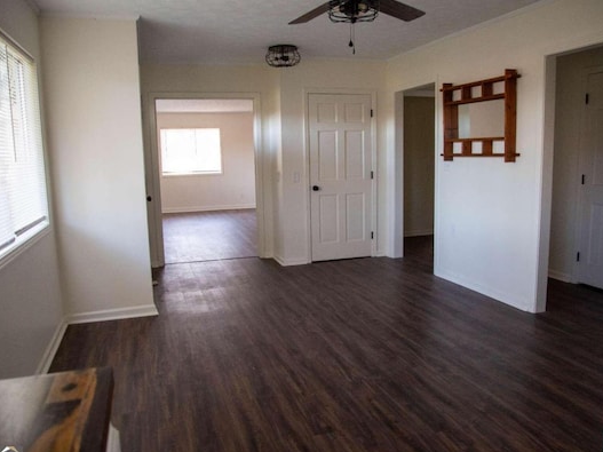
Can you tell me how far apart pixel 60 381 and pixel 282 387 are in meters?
1.80

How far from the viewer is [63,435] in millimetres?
964

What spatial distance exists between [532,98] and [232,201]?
873 cm

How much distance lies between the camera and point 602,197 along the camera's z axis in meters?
4.46

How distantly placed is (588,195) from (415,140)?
319cm

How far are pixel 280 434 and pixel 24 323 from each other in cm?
153

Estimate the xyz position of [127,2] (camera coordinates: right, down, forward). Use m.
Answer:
(-1.22, -1.56, 3.51)

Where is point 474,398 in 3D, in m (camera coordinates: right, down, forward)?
(0.92, 0.92, 2.62)

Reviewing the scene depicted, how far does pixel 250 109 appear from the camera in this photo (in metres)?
10.7

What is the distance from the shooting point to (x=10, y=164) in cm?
284

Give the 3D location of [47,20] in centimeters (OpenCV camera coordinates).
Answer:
(-188, -152, 372)

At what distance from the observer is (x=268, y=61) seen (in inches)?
201

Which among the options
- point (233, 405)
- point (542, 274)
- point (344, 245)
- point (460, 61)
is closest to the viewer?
point (233, 405)

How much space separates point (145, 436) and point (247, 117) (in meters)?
9.92

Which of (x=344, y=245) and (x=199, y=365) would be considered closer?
(x=199, y=365)

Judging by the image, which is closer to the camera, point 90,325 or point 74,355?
point 74,355

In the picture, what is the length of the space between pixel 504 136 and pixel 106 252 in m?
3.37

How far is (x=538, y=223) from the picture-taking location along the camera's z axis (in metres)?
3.82

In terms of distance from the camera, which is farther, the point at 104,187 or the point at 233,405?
the point at 104,187

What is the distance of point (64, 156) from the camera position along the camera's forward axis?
12.6ft

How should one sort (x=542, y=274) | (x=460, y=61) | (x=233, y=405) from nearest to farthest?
1. (x=233, y=405)
2. (x=542, y=274)
3. (x=460, y=61)

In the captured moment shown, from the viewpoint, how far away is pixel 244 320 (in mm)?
3966

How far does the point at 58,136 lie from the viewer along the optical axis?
3.81 m
